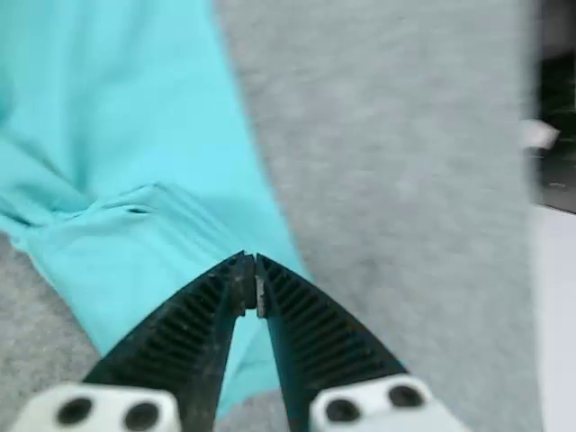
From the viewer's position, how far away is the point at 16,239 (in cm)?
19.3

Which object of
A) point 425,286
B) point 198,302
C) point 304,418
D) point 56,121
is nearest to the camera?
point 304,418

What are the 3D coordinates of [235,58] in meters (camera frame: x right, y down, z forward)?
(-0.025, -0.080, 0.216)

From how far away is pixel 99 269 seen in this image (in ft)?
0.698

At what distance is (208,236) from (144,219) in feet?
0.118

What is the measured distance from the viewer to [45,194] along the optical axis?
0.194 m

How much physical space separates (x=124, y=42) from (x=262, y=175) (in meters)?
0.096

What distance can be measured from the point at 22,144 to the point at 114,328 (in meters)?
0.104

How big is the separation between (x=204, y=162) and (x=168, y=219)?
0.036m

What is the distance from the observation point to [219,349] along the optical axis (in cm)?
9.9

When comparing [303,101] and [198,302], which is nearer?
[198,302]

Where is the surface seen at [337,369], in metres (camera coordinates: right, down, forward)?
(0.012, 0.033, 0.086)

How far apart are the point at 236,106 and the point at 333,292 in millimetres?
138

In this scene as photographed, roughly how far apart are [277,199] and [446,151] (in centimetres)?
12.8

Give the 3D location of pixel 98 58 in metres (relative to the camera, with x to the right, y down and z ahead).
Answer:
(-0.086, -0.072, 0.193)

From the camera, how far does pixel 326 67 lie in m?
0.236

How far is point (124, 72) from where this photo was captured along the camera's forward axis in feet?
0.650

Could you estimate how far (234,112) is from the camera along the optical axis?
0.221 meters

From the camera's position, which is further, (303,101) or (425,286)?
(425,286)

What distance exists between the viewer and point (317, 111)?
0.787ft

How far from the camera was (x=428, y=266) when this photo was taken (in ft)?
0.991

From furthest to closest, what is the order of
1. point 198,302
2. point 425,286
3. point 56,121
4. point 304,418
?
point 425,286, point 56,121, point 198,302, point 304,418

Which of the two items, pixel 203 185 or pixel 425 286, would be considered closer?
pixel 203 185
